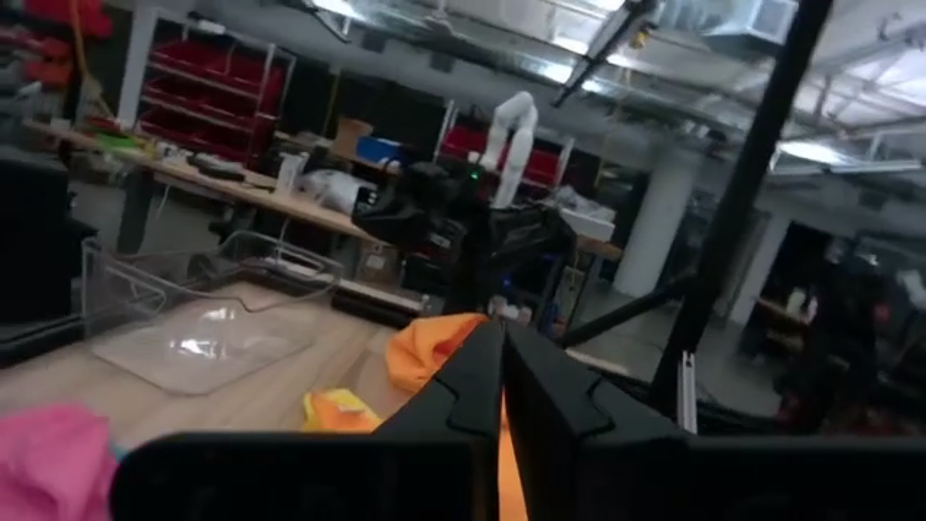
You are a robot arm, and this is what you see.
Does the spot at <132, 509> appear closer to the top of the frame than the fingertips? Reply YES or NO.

NO

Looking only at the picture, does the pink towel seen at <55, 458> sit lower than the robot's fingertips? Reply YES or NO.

YES

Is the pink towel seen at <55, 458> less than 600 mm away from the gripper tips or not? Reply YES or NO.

YES

